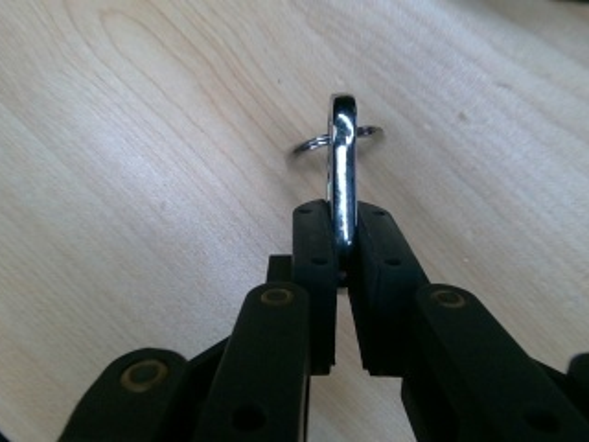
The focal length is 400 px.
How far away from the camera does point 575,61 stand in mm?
123

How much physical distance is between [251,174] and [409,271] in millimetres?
72

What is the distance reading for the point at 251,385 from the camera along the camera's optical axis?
0.179 ft

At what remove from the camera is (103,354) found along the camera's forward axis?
5.71 inches

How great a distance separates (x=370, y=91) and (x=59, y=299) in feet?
0.428

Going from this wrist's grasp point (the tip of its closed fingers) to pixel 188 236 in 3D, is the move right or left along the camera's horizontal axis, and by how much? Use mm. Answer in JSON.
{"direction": "left", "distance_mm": 48}

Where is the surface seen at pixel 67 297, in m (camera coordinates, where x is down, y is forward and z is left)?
(0.027, 0.144, 0.081)

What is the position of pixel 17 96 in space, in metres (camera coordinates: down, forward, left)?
(-0.043, 0.138, 0.095)

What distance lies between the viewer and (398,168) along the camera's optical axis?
131 mm

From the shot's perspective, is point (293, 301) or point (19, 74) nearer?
point (293, 301)

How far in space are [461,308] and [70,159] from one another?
0.132m

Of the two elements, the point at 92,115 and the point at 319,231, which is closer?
the point at 319,231

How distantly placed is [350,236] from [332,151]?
21 mm

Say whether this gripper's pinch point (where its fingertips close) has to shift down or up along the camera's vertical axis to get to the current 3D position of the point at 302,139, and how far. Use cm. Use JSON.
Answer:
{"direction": "up", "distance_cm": 3.6}

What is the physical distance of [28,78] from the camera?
137 millimetres

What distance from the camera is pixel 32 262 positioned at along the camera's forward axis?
0.144 metres

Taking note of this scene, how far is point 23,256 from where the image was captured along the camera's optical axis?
14.4 cm

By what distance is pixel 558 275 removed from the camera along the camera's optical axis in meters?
0.130

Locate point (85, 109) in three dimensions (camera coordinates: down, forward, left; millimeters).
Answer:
(-38, 137, 71)

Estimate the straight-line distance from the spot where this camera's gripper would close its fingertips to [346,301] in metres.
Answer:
0.018

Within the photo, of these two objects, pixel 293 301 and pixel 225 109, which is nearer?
pixel 293 301

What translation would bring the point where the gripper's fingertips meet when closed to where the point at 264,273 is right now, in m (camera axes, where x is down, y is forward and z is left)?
(0.009, 0.025, 0.022)

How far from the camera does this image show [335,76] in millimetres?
129

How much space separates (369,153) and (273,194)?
0.113 ft
